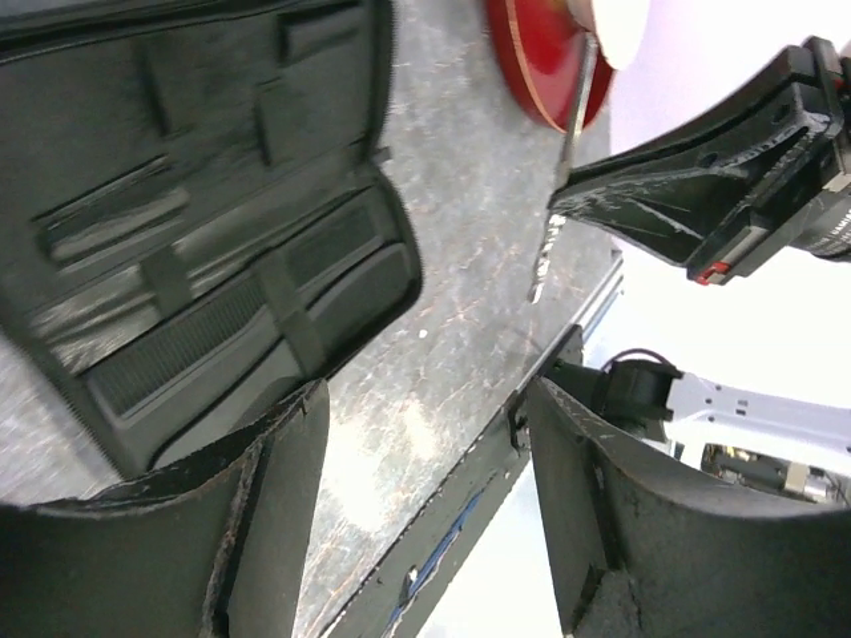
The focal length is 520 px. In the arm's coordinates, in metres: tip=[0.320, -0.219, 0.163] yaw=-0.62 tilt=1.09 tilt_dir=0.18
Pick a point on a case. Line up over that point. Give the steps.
Case: pixel (201, 254)
Where the gripper would land: (170, 327)
Error right in the image: about 0.017 m
Error up in the image: about 0.032 m
Image right, in the arm's axes = (cos(yaw), sin(yaw)) = (cos(-0.62), sin(-0.62)) = (0.814, -0.581)
Image up, in the arm's axes = (-sin(yaw), cos(yaw)) = (0.581, 0.814)
Move = error right * image right + error up * image up = 0.017 * (0.814, -0.581) + 0.032 * (0.581, 0.814) = (0.032, 0.016) m
Target = tip + move = (0.320, -0.219) + (0.032, 0.016) = (0.352, -0.203) m
Distance to move = sqrt(0.032^2 + 0.016^2) = 0.036 m
Lined up before moving (within 0.02 m)? 0.036 >= 0.02, so no
